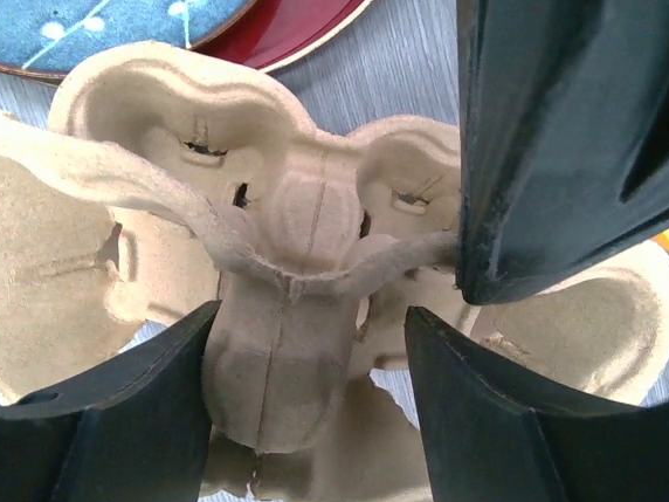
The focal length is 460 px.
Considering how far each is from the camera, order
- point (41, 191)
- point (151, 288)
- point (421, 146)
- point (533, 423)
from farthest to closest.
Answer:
point (421, 146) > point (151, 288) > point (41, 191) > point (533, 423)

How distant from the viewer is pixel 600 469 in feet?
0.170

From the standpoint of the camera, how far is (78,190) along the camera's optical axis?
0.367 feet

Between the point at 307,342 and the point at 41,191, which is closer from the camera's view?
the point at 307,342

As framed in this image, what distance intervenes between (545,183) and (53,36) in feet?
0.707

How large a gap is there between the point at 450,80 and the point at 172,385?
226 mm

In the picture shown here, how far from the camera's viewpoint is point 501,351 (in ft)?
0.502

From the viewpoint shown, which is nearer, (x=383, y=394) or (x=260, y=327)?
(x=260, y=327)

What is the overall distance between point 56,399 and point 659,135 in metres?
0.097

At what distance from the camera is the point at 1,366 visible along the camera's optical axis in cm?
14.0

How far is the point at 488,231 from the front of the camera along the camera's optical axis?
0.076 meters

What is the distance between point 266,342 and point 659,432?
0.082 meters

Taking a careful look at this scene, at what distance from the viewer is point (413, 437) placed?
0.146 meters

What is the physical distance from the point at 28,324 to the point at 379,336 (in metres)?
0.117

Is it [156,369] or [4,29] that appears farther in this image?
[4,29]

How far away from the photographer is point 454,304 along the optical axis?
15.6 cm

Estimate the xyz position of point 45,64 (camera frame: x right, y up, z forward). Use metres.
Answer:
(-0.121, 0.078, 0.189)

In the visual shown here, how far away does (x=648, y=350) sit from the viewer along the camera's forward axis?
0.404ft

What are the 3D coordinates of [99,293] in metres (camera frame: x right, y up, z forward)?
(-0.088, -0.016, 0.168)

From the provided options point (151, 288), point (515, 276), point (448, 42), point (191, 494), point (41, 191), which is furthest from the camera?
point (448, 42)

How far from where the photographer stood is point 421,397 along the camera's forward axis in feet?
0.422

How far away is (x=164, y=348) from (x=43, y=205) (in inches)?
2.86

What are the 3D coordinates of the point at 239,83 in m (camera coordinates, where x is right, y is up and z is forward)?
(-0.038, 0.066, 0.181)
